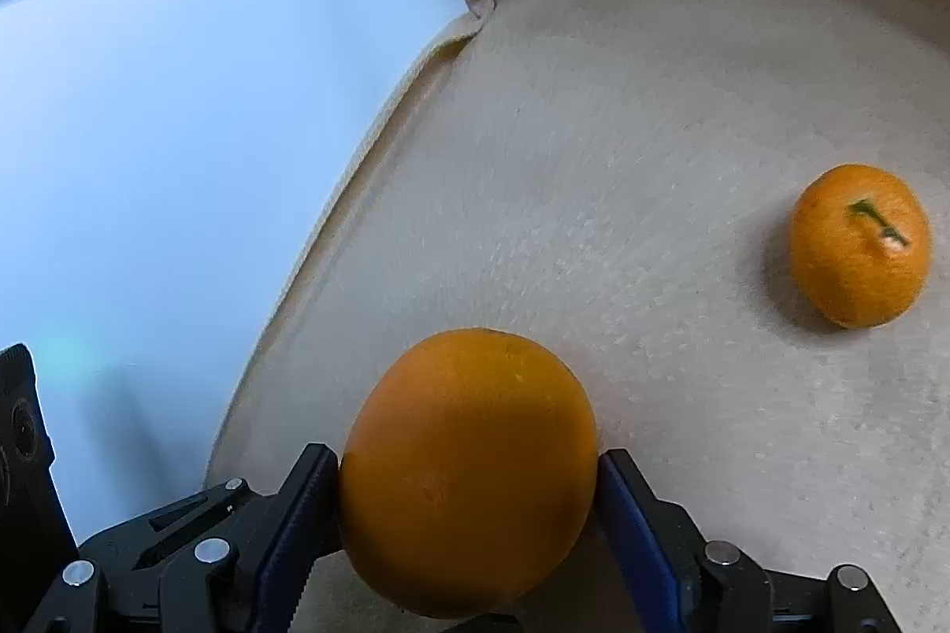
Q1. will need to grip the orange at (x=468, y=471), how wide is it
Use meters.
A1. I'd estimate 0.057 m.

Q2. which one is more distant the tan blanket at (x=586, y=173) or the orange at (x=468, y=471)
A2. Probably the tan blanket.

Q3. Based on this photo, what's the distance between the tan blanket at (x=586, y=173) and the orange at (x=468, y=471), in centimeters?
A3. Looks like 10.0 cm.

